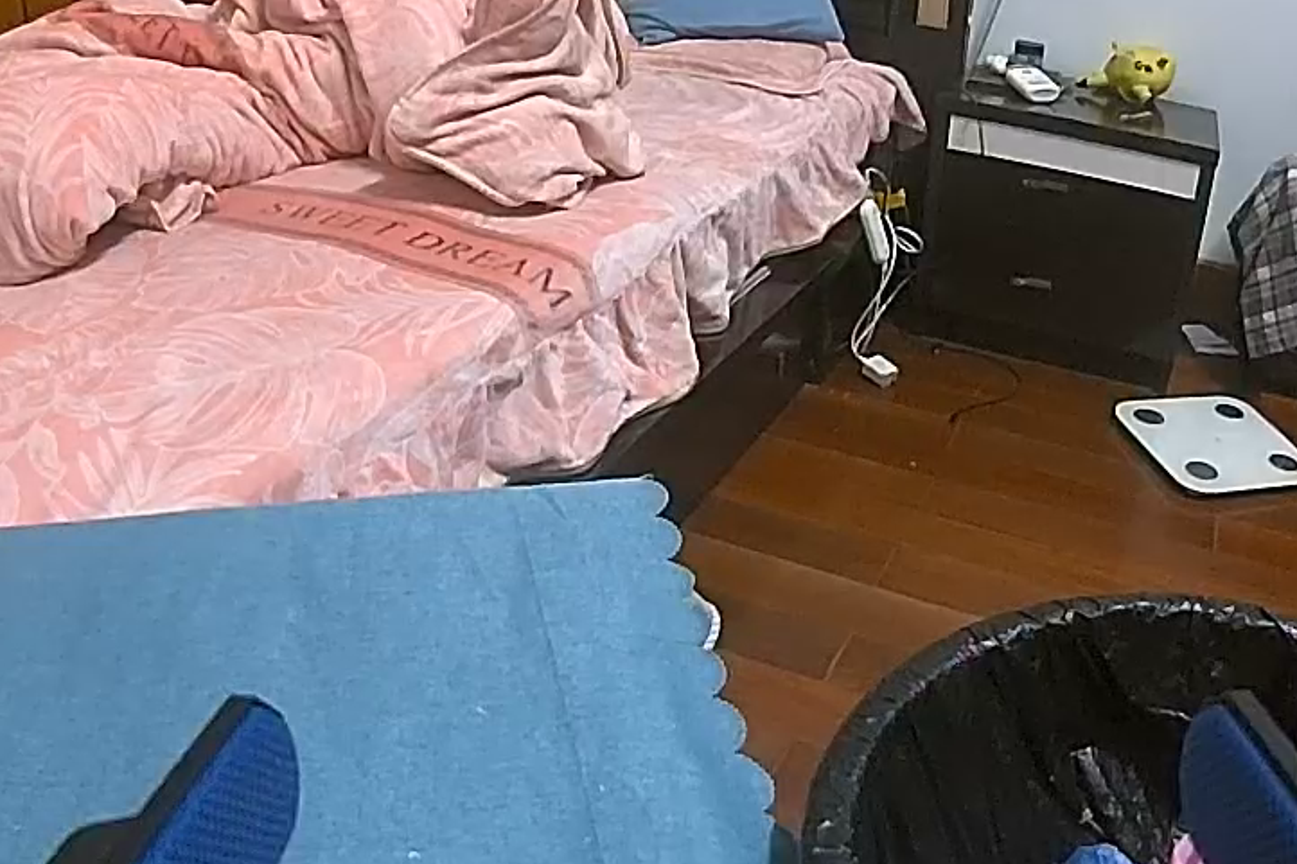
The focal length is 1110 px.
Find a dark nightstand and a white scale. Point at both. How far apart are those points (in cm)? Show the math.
Dark nightstand: at (1067, 216), depth: about 187.8 cm
White scale: at (1217, 442), depth: about 177.4 cm
Gap in the image plane: about 46.4 cm
Depth gap = 187.8 - 177.4 = 10.4 cm
Total distance = sqrt(gap in the image plane^2 + depth gap^2) = sqrt(46.4^2 + 10.4^2) = 47.6 cm
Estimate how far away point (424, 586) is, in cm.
55.5
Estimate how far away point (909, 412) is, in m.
1.844
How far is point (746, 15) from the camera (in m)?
2.014
